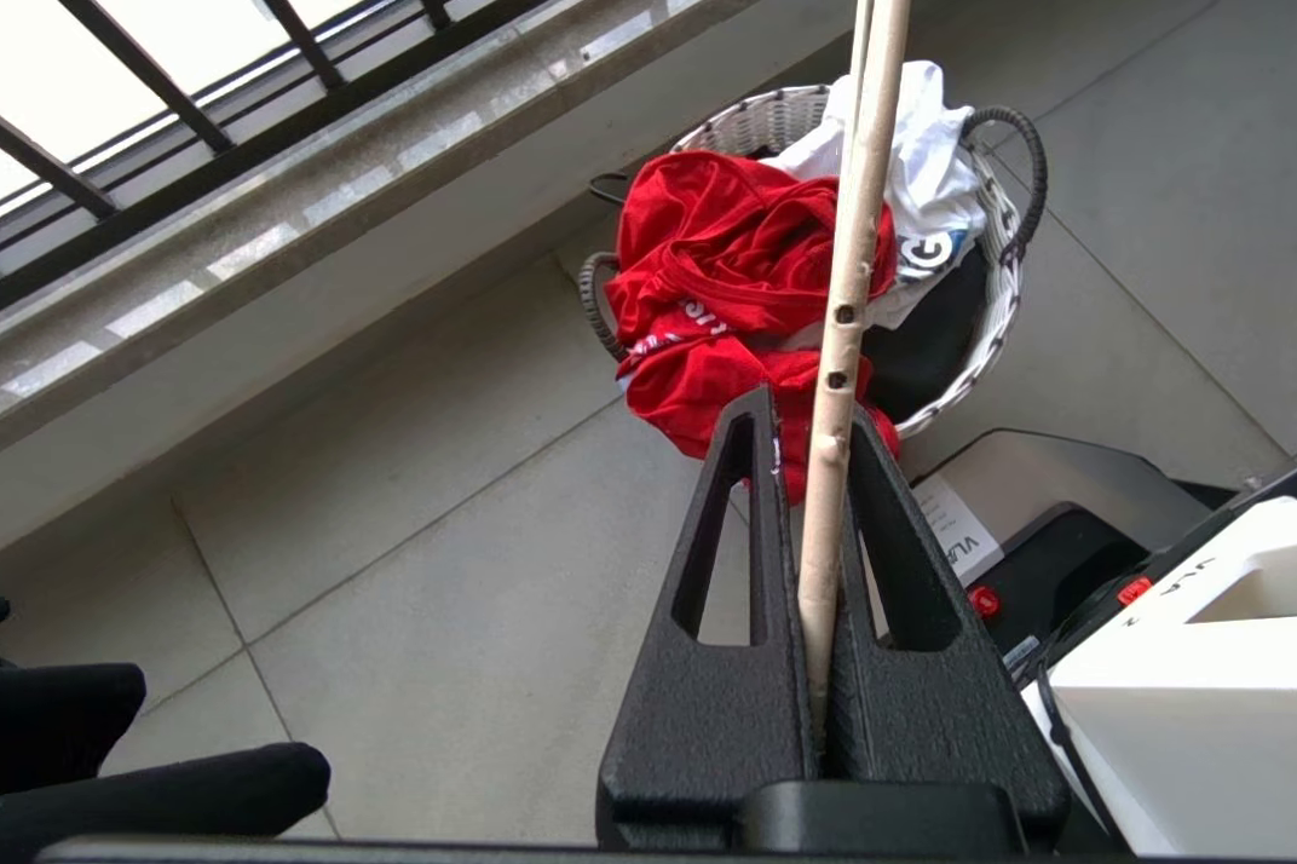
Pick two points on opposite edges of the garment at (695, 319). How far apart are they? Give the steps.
Real size ≈ 15.7 cm
Edge pixels: (611, 310), (794, 331)
Size in pixels = √((794 − 611)² + (331 − 310)²) = 184 px
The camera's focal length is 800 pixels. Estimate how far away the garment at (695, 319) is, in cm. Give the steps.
Depth = focal length × real size / size in pixels = 800 × 15.7 / 184 = 68.3 cm
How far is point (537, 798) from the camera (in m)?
0.93
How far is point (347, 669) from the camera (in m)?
0.97
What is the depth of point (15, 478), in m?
0.88
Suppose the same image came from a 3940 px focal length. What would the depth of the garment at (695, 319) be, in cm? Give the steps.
Depth = focal length × real size / size in pixels = 3940 × 15.7 / 184 = 336.2 cm
